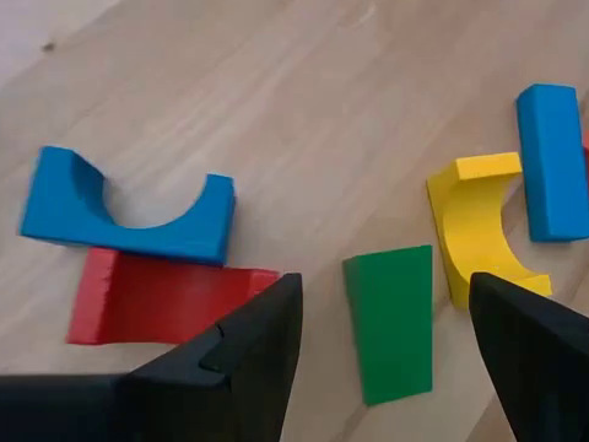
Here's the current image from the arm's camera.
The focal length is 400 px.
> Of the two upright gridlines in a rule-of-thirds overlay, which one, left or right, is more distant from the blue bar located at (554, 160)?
Left.
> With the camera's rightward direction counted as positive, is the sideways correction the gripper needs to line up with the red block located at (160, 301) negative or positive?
Negative.
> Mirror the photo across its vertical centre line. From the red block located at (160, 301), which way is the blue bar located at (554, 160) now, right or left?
Left.
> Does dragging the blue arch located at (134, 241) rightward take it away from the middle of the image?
No.
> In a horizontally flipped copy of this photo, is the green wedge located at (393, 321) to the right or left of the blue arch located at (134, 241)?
Left.
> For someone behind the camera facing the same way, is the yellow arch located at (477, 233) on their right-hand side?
Yes.
